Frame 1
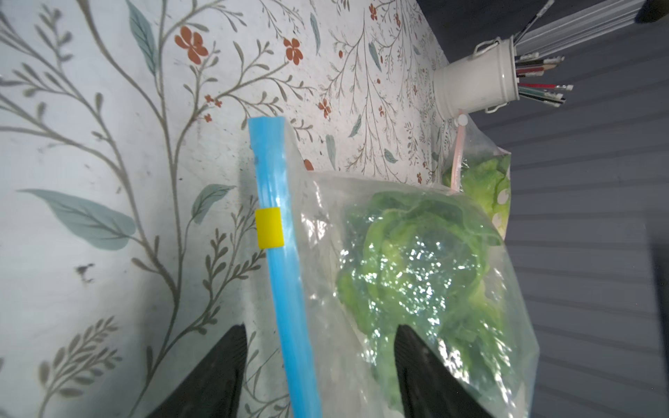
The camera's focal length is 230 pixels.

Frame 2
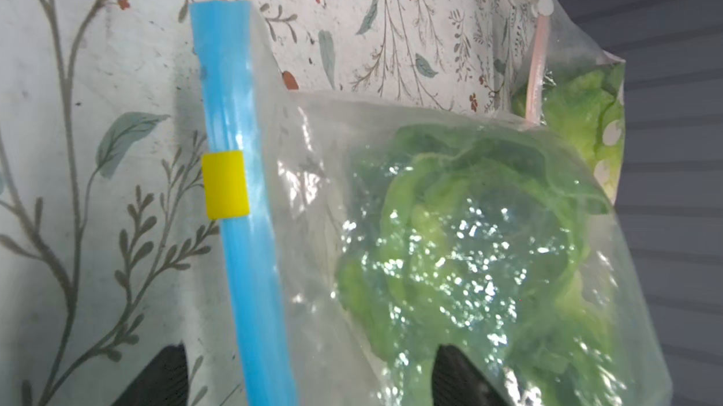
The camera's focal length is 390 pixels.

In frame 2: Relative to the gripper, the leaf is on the left.
